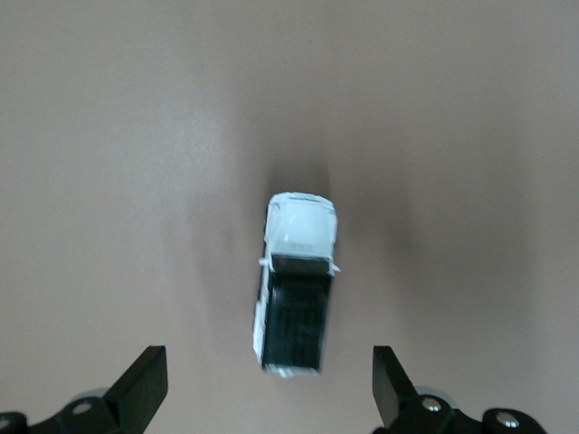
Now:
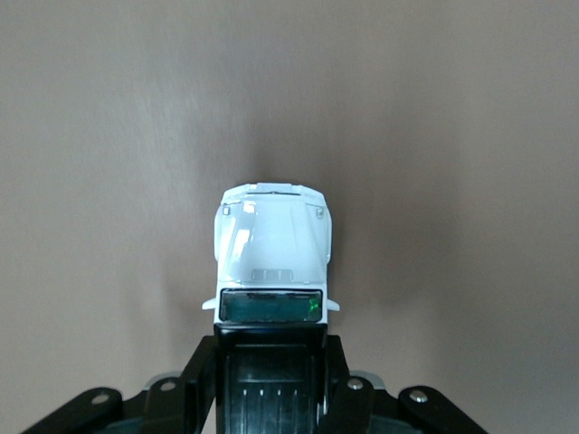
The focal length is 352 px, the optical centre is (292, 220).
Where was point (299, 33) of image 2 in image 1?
[287, 68]
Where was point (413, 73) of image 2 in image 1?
[362, 84]
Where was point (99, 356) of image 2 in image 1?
[181, 291]
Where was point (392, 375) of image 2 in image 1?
[373, 283]
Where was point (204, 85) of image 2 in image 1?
[231, 107]
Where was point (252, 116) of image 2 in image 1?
[264, 122]
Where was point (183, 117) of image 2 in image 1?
[220, 128]
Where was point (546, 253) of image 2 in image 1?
[463, 190]
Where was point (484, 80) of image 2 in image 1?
[407, 83]
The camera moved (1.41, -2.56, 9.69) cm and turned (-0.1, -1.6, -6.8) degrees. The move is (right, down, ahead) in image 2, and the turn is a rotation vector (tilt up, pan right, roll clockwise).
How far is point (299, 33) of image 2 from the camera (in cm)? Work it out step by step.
In image 1: (287, 68)
Lens distortion: small
Corrected for the turn = (287, 68) rotated by (0.1, 1.6, 6.8) degrees = (315, 68)
Parallax in y = 68 - 33 = 35 px
Pixels from centre = 68 - 220 = -152 px
Depth = (focal length * move down - pixels from centre * move ahead) / parallax = (352 * (-2.56) - (-152) * 9.69) / 35 = (-901.12 - (-1472.88)) / 35 = 571.76 / 35 = 16.3 cm
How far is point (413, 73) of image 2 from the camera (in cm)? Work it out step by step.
In image 1: (362, 84)
Lens distortion: small
Corrected for the turn = (362, 84) rotated by (0.1, 1.6, 6.8) degrees = (388, 92)
Parallax in x = 388 - 413 = -25 px
Pixels from centre = 388 - 292 = 96 px
Depth = (focal length * move right - pixels from centre * move ahead) / parallax = (352 * 1.41 - 96 * 9.69) / (-25) = (496.32 - 930.24) / (-25) = -433.92 / (-25) = 17.4 cm
